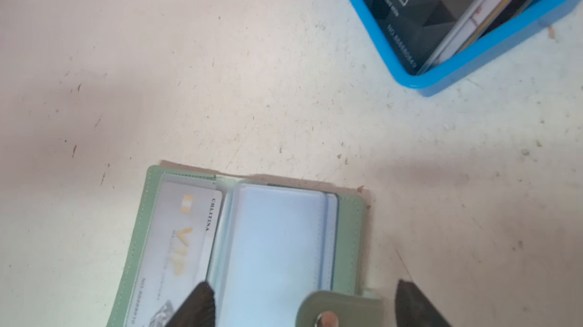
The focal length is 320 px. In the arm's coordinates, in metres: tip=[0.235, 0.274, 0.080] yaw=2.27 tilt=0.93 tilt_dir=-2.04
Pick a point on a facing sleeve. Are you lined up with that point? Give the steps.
Facing sleeve: pixel (273, 254)
Spot straight below the gripper: (359, 279)
Error right in the image ≈ -0.045 m
Error up in the image ≈ 0.010 m
Image right, in the arm's axes = (cos(yaw), sin(yaw)) = (cos(2.27), sin(2.27)) = (-0.644, 0.765)
Image up, in the arm's axes = (-sin(yaw), cos(yaw)) = (-0.765, -0.644)
Move = error right · image right + error up · image up = -0.045 · (-0.644, 0.765) + 0.010 · (-0.765, -0.644) = (0.021, -0.041) m
Goal = tip + move = (0.235, 0.274) + (0.021, -0.041) = (0.256, 0.233) m
Distance to move = √(0.021² + (-0.041)²) = 0.046 m
Lined up (within 0.02 m)? 0.046 ≥ 0.02, so no
